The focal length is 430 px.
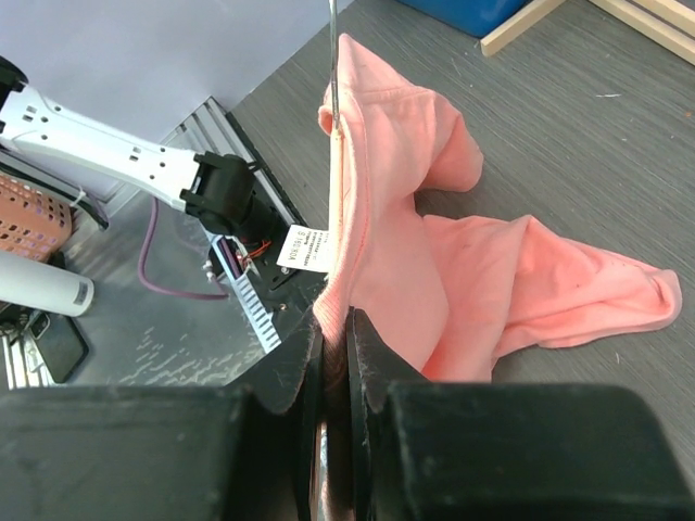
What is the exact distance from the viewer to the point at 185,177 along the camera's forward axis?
478 mm

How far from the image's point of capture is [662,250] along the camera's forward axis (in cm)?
41.3

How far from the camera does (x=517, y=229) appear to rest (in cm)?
44.1

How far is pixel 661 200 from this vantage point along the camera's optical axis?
42.7 centimetres

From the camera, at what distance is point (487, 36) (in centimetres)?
54.7

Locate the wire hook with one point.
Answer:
(333, 54)

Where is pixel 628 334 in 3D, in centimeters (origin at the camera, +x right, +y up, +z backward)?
(27.2, -6.6, -40.1)

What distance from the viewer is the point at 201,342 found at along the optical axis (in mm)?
602

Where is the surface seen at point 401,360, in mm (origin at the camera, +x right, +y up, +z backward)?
(13, -21, -96)

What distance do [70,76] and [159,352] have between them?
0.44 metres

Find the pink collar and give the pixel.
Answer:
[353,217]

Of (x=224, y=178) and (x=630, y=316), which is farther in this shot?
(x=224, y=178)

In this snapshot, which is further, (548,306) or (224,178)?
(224,178)

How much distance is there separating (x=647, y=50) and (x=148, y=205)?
0.75 m

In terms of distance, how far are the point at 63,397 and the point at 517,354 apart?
45.7 centimetres

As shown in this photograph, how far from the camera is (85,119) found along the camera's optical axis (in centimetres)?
44.7

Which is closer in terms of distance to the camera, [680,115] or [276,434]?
[276,434]

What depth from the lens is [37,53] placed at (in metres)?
0.60

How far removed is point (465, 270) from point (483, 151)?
0.17 m
